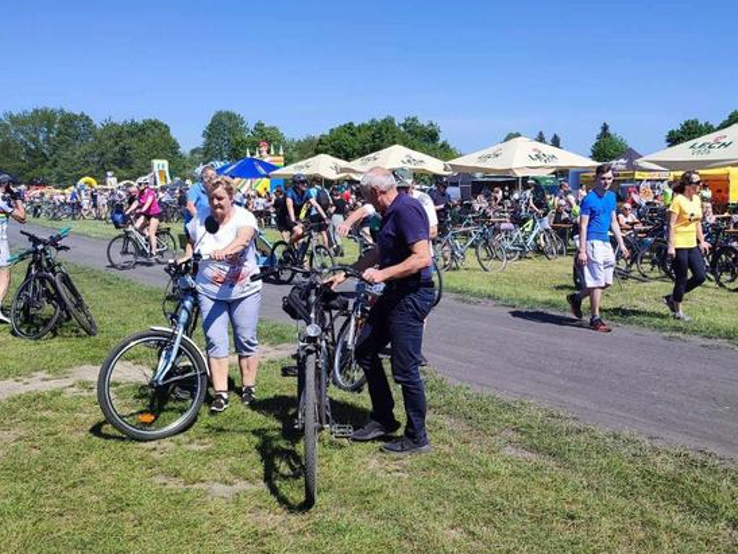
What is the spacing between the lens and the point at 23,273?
1439 centimetres

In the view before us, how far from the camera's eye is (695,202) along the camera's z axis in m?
8.52

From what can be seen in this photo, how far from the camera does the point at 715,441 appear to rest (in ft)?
15.4

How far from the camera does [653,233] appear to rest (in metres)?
14.4

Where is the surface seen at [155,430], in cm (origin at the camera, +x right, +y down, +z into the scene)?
(-148, 106, 476)

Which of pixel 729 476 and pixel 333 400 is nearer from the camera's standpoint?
pixel 729 476

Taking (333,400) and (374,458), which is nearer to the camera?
(374,458)

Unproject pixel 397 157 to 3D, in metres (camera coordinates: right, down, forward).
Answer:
(1.00, -4.22, 24.29)

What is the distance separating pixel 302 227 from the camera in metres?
12.5

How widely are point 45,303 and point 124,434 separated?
3.86 metres

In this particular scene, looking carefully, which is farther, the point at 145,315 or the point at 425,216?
the point at 145,315

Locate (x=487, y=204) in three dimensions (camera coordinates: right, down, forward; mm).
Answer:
(4462, -2711, 25822)

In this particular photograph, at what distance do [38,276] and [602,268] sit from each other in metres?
6.43

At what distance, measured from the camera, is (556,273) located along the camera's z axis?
13.8 metres

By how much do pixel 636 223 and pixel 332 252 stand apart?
23.7 ft

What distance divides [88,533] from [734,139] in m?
15.9

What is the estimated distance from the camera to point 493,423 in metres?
4.99

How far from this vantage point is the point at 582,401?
18.3 ft

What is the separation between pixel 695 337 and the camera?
7.94 meters

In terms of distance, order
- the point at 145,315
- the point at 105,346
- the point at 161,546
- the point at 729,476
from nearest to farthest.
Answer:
the point at 161,546 < the point at 729,476 < the point at 105,346 < the point at 145,315

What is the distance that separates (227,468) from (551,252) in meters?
13.6

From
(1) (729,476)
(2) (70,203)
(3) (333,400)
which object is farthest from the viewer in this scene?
(2) (70,203)

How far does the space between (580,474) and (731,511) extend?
809 millimetres
